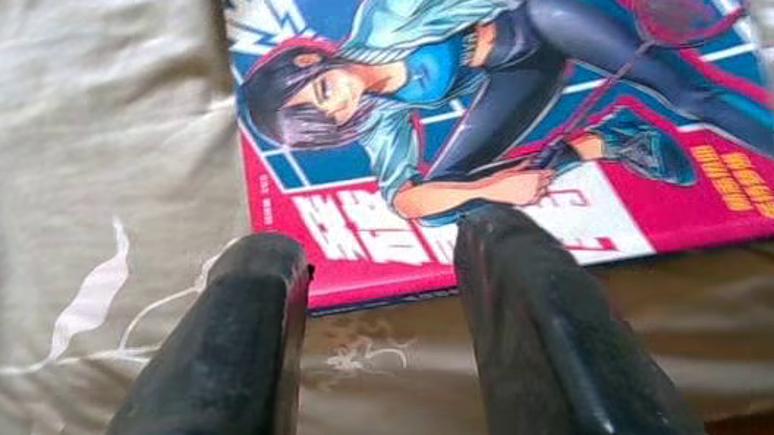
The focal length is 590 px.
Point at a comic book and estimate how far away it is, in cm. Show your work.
Position in the image: (578, 85)
Edges: (244, 153), (761, 63)
Size in the image = √((761 − 244)² + (153 − 63)²) = 525 px
Real size ≈ 20.1 cm
Depth = focal length × real size / size in the image = 590 × 20.1 / 525 = 22.6 cm
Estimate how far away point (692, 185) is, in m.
0.213
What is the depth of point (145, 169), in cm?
26.4
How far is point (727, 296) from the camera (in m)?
0.224
